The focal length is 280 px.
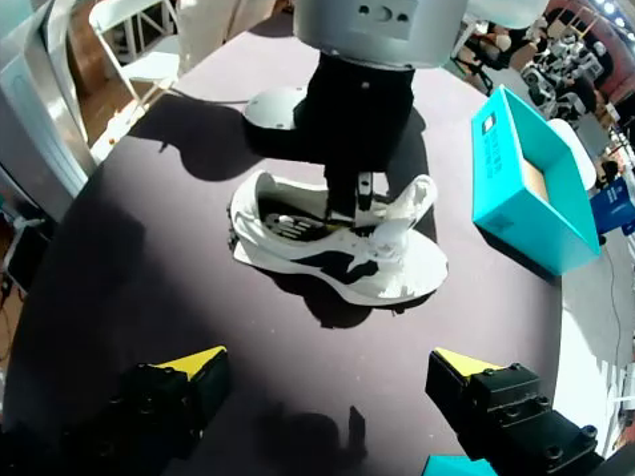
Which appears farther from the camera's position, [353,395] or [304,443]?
[353,395]

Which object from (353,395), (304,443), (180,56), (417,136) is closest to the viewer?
(304,443)

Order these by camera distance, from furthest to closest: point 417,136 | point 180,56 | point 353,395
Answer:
point 180,56 > point 417,136 > point 353,395

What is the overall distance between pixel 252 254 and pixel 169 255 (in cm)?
11.2

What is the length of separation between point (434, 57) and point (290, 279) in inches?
11.73

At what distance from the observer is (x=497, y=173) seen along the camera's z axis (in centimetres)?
43.8

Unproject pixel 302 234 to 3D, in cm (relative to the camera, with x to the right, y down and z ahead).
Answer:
(-1.8, -0.4, 33.8)

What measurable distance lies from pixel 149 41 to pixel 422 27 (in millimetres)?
2318

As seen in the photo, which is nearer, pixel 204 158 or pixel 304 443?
pixel 304 443

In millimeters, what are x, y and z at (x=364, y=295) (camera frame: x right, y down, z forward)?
(58, 72, 343)

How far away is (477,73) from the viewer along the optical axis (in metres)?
2.494

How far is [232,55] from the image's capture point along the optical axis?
1.716 feet

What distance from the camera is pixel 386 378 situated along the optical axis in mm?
328

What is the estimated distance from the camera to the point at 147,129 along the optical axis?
0.397 meters

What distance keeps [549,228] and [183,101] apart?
2.340 ft

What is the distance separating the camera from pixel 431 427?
30.8 centimetres

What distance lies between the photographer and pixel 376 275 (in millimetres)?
328

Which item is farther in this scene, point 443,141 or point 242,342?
point 443,141

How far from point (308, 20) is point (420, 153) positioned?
0.456 m

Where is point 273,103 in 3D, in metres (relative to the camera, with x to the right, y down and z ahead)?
(-0.034, -0.102, 0.192)

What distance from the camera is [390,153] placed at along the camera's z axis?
18.1 centimetres

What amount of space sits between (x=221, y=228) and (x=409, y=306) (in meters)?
0.282

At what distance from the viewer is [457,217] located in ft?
1.532
